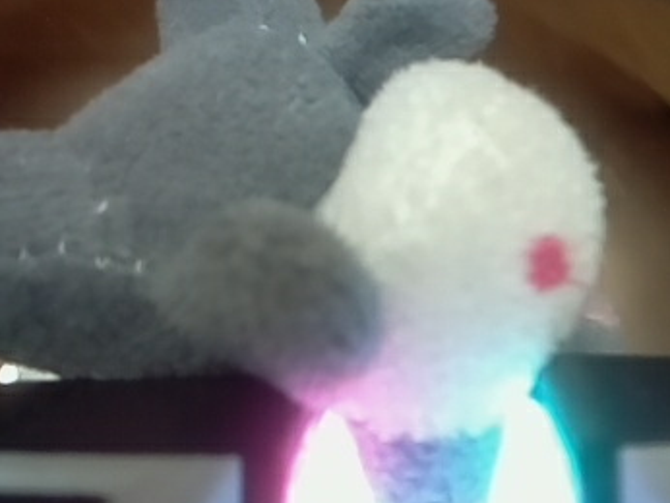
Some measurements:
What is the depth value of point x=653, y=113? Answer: approximately 181 millimetres
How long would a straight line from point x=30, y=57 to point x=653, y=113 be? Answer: approximately 177 millimetres
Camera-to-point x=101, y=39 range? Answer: approximately 167 millimetres
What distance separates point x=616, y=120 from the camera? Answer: approximately 182 millimetres
